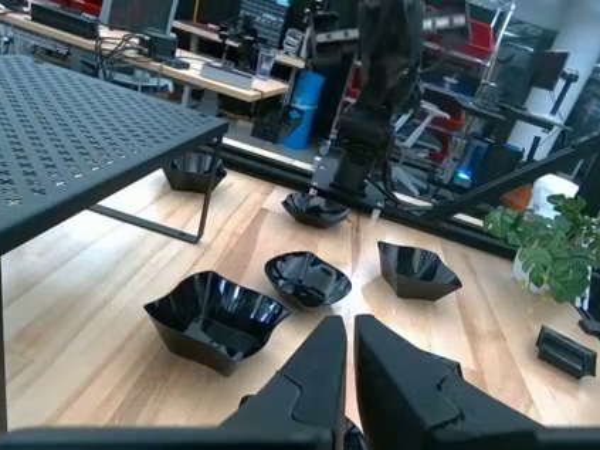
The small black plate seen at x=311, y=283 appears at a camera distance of 44.2 centimeters.
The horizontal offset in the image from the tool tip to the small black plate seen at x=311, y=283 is 1.0 centimeters left.
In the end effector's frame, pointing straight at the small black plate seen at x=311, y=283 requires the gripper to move down.
